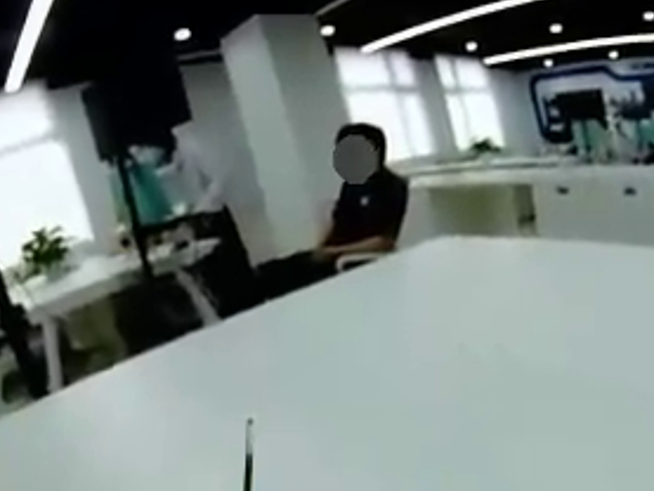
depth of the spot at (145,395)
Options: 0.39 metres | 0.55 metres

0.55 metres

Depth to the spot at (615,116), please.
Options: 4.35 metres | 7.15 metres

4.35 metres

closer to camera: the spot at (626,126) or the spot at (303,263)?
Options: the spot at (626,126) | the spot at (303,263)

the spot at (303,263)

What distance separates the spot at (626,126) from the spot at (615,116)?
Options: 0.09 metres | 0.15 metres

0.15 metres

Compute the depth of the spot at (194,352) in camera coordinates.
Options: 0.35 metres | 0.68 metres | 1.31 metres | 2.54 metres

0.68 metres

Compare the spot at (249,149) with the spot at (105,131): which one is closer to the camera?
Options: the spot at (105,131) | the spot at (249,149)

the spot at (105,131)

